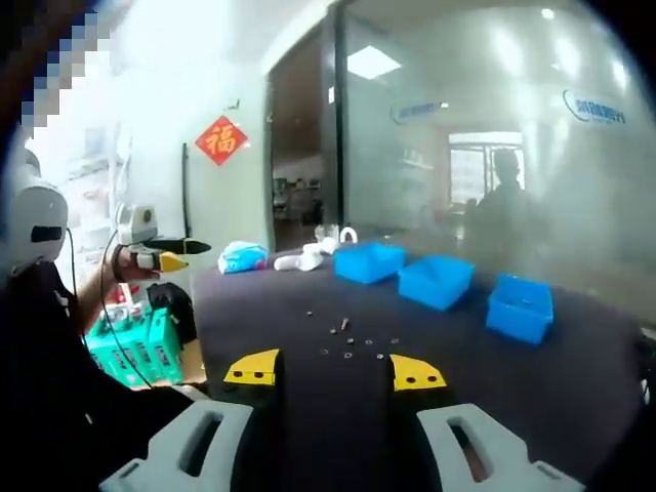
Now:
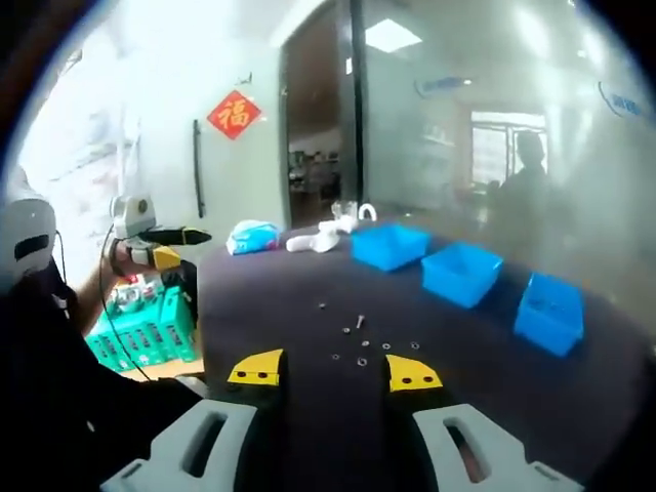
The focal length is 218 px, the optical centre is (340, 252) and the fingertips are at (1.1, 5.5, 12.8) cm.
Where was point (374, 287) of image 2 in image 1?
[356, 298]
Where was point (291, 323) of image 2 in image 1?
[283, 329]
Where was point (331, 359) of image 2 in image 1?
[320, 354]
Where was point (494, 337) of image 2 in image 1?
[469, 332]
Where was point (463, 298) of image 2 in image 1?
[437, 302]
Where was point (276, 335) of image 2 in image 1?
[269, 342]
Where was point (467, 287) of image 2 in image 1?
[441, 292]
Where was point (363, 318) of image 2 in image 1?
[347, 320]
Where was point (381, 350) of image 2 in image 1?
[365, 345]
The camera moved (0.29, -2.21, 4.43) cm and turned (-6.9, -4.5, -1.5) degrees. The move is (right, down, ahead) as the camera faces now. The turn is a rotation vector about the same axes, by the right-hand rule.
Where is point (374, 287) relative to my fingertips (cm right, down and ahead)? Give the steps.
Same point in image 1: (356, 298)
Lens distortion: small
Corrected for the turn = (356, 298) rotated by (6.9, 4.5, 1.5) degrees = (372, 272)
Parallax in y = 272 - 287 = -15 px
Pixels from centre = 272 - 252 = 20 px
Depth = (focal length * move down - pixels from centre * move ahead) / parallax = (218 * (-2.21) - 20 * 4.43) / (-15) = (-481.78 - 88.6) / (-15) = -570.38 / (-15) = 38.0 cm
Right of the camera ≈ 6.1 cm
Down from the camera ≈ 6.2 cm
From the fingertips = (right, down, depth) - fingertips = (6.1, 6.2, 38.0) - (1.1, 5.5, 12.8) = (5.0, 0.7, 25.2) cm
Between the fingers? no
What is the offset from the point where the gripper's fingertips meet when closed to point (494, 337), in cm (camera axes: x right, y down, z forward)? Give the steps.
Same point in image 1: (469, 332)
Lens distortion: too large to triangulate
Depth by eye ≈ 23.3 cm
Right of the camera ≈ 21.8 cm
Down from the camera ≈ 12.0 cm
From the fingertips = (right, down, depth) - fingertips = (21.8, 12.0, 23.3) - (1.1, 5.5, 12.8) = (20.7, 6.5, 10.5) cm
Between the fingers? no
